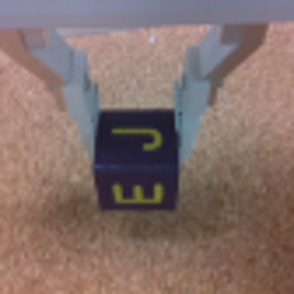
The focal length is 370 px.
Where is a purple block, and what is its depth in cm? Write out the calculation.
Pixel: (138, 155)
Edge pixels: (96, 159), (176, 159)
Span in pixels = 176 - 96 = 80 px
Real span: about 3.4 cm
Distance = focal length * real span / span in pixels = 370 * 3.4 / 80 = 15.7 cm
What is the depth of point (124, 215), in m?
0.212
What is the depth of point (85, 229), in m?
0.207
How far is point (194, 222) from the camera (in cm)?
20.6
